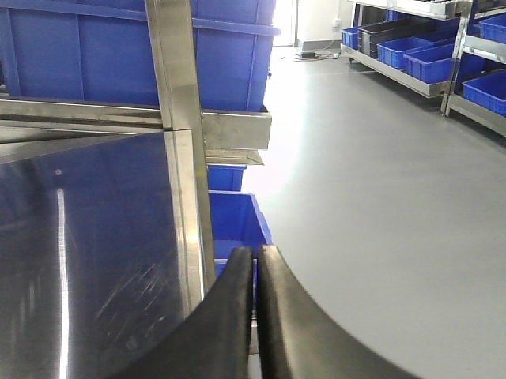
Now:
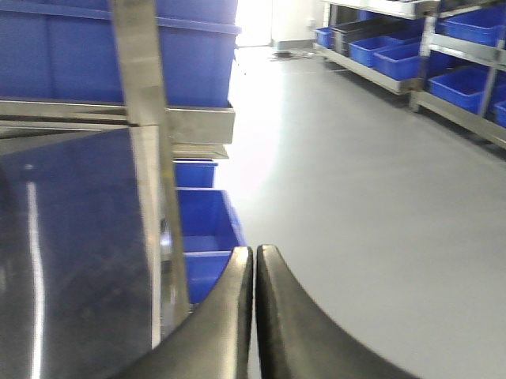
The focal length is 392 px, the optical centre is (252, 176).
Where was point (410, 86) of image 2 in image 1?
[441, 89]
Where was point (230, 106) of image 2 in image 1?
[265, 111]
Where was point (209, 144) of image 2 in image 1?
[243, 150]
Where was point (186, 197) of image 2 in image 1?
[214, 200]
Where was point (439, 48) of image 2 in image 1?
[473, 50]
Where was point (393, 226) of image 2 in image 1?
[424, 235]
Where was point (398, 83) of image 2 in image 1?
[429, 86]
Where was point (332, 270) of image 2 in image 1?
[360, 279]
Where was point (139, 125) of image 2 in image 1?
[173, 129]
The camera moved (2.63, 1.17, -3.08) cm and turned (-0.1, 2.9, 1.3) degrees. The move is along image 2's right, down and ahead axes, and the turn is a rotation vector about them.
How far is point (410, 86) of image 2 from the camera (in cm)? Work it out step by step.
Same point in image 1: (441, 89)
Lens distortion: small
Without the rotation = (441, 89) rotated by (0.1, -2.9, -1.3) degrees = (415, 86)
Disparity in x = 415 - 410 = 5 px, too small to triangulate
Estimated depth ≈ 308.8 cm
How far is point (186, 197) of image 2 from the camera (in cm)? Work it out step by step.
Same point in image 1: (214, 200)
Lens distortion: small
Without the rotation = (214, 200) rotated by (0.1, -2.9, -1.3) degrees = (194, 201)
Disparity in x = 194 - 186 = 8 px, too small to triangulate
Estimated depth ≈ 122.9 cm
